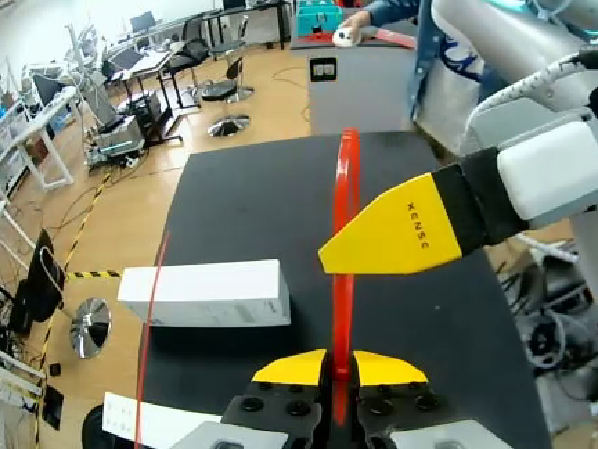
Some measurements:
Input: What depth does the camera see the white box @ x=204, y=291 at?
Output: ~15.8 inches
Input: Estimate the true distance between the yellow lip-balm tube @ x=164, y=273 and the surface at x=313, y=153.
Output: I can't tell, because I don't see any yellow lip-balm tube.
